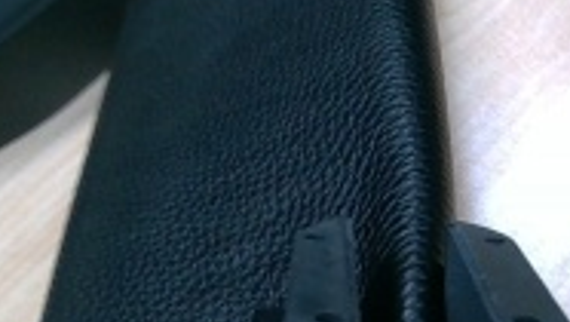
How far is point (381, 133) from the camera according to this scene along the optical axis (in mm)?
133

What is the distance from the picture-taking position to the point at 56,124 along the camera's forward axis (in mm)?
225

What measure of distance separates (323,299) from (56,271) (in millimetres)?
103

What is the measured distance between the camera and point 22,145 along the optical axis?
224 mm

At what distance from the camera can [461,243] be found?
9.1 cm

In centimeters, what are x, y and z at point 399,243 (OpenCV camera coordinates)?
(1.9, 1.4, 10.7)

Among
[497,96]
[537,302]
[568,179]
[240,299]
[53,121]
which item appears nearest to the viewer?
[537,302]

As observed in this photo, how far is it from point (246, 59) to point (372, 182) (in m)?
0.069

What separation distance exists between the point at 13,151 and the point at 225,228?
4.54 inches

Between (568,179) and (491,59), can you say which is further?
(491,59)

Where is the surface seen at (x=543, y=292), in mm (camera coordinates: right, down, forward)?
(32, 16, 78)

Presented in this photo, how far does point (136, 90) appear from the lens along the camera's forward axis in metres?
0.194

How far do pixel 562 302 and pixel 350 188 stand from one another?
0.047m

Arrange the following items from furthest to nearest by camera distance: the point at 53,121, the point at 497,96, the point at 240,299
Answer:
the point at 53,121 → the point at 497,96 → the point at 240,299

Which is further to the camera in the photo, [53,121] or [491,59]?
[53,121]

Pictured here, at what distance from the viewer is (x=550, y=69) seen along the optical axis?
0.163 metres

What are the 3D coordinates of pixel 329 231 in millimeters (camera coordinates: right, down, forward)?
(7, 11, 98)

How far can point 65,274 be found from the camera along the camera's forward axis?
0.157 m

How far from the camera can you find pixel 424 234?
0.353ft

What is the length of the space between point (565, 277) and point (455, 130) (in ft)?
0.158

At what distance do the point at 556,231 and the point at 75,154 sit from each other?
0.472 ft

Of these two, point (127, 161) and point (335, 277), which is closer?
point (335, 277)

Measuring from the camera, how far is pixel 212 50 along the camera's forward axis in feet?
0.622
